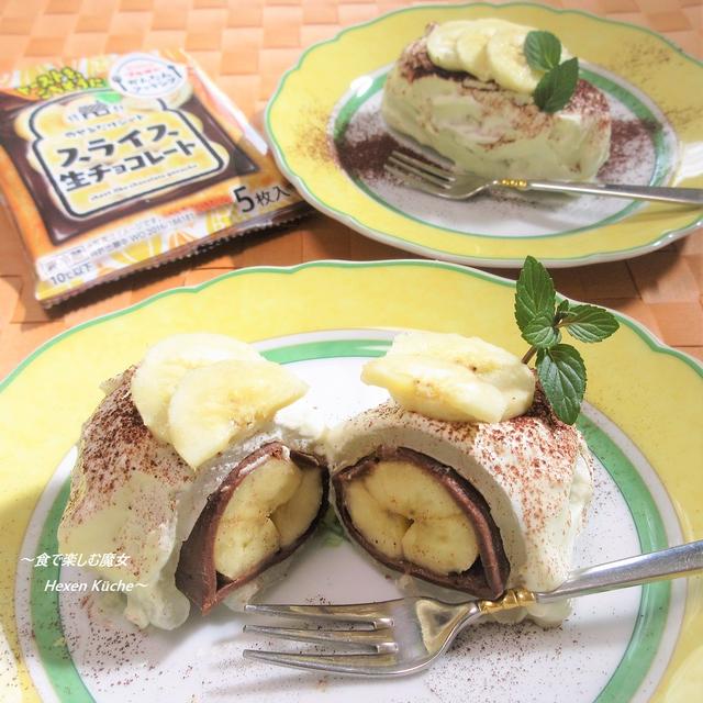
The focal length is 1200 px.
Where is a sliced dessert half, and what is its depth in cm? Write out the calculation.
Pixel: (194, 477)
Endpoints: (137, 624), (247, 345)
Size in the image = √((247 - 137)² + (624 - 345)²) = 300 px
Actual size ≈ 7.7 cm
Distance from the camera = focal length × actual size / size in the image = 1200 × 7.7 / 300 = 30.8 cm
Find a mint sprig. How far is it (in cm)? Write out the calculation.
Pixel: (548, 337)
Endpoints: (531, 256), (575, 421)
Size in the image = √((575 - 531)² + (421 - 256)²) = 171 px
Actual size ≈ 4.5 cm
Distance from the camera = focal length × actual size / size in the image = 1200 × 4.5 / 171 = 31.6 cm
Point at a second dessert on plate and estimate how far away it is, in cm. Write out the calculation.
Pixel: (493, 104)
Endpoints: (397, 63), (607, 155)
Size in the image = √((607 - 397)² + (155 - 63)²) = 229 px
Actual size ≈ 9.0 cm
Distance from the camera = focal length × actual size / size in the image = 1200 × 9.0 / 229 = 47.2 cm
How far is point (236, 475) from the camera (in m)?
0.305
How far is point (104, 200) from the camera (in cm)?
44.5
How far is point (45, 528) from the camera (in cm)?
32.8
